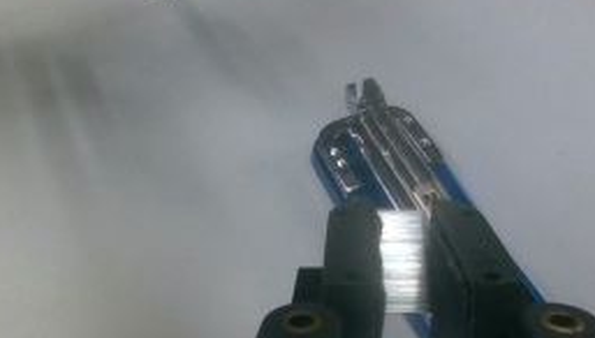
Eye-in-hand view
what is distance of pixel (563,218) to the camera
Use mm. A rough figure will do.
224 millimeters
Find which of pixel (464,3) and pixel (380,140) lies farther from the camera.
Pixel (464,3)
What's the depth to pixel (65,137) in mm? A rough figure will do.
301 millimeters
